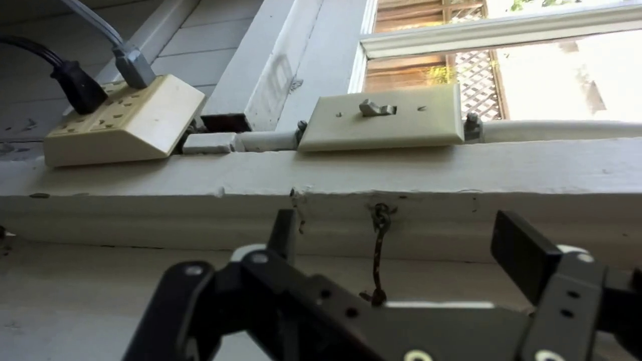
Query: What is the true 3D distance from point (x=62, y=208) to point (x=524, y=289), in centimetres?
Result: 34.0 centimeters
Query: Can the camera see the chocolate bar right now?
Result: no
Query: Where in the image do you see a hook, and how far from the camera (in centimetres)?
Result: (x=377, y=255), 23.6 centimeters
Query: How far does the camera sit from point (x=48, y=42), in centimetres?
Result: 67.0 centimeters
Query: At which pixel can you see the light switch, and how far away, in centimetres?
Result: (x=381, y=117), 26.1 centimeters
